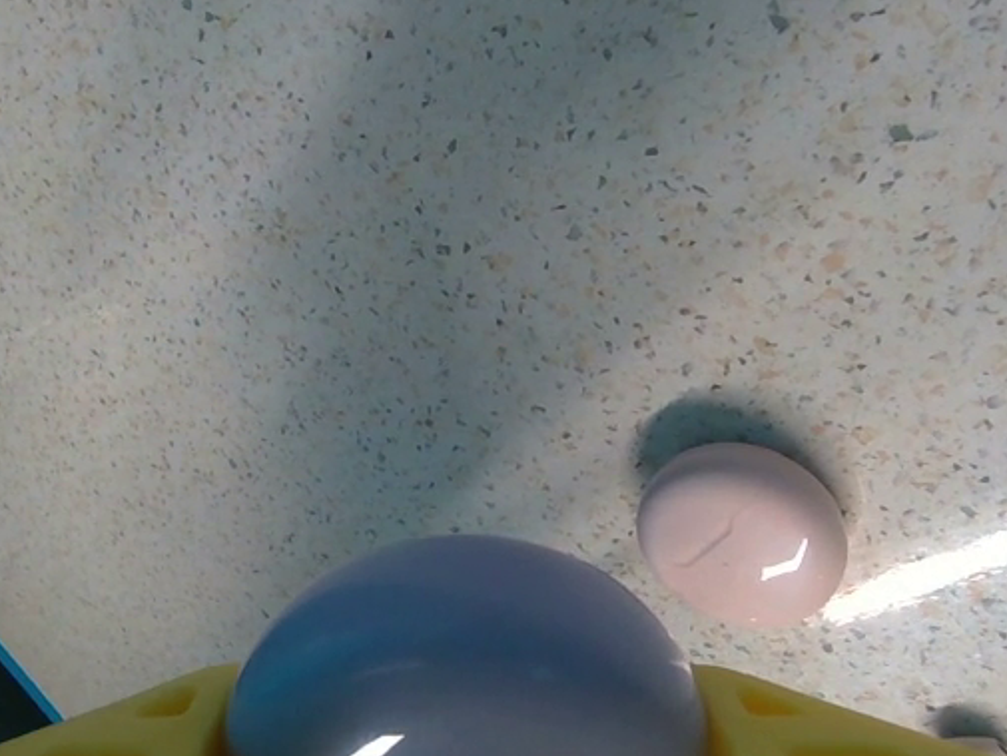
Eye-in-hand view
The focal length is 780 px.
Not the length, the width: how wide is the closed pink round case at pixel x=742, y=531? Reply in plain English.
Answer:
1.9 in wide.
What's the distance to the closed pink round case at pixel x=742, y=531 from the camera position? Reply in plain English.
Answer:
7.1 in or so.
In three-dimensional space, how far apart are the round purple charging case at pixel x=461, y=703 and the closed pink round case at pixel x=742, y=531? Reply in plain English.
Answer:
Somewhere around 5.1 in.
